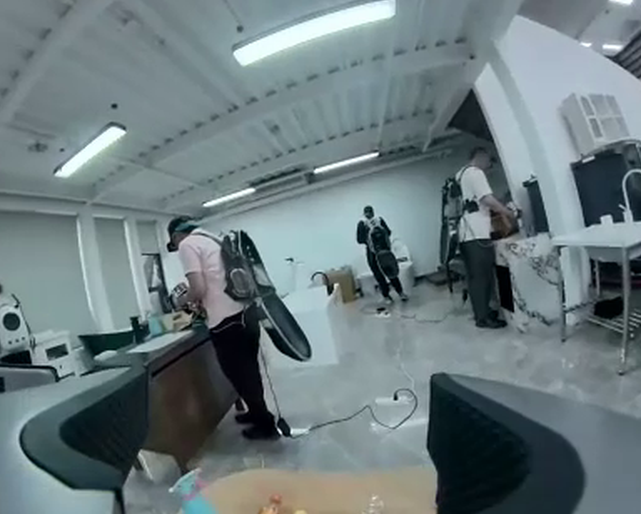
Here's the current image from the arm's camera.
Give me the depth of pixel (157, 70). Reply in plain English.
About 1.6 meters from the camera.

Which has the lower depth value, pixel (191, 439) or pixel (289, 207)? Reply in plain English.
Pixel (191, 439) sits closer.

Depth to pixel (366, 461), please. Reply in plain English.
1.1 meters from the camera.

